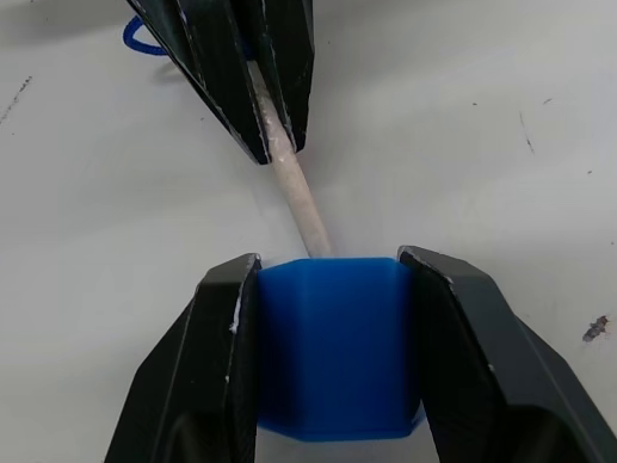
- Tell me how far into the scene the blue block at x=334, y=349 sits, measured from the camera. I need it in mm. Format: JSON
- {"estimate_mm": 78}
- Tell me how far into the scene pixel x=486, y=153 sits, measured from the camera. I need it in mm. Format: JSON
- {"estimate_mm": 114}
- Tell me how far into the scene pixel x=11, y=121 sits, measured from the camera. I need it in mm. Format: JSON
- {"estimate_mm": 120}
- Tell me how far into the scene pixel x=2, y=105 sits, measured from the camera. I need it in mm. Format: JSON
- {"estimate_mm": 121}
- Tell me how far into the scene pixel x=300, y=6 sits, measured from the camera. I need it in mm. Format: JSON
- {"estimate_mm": 82}
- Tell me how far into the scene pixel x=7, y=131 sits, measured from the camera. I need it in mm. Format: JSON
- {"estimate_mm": 119}
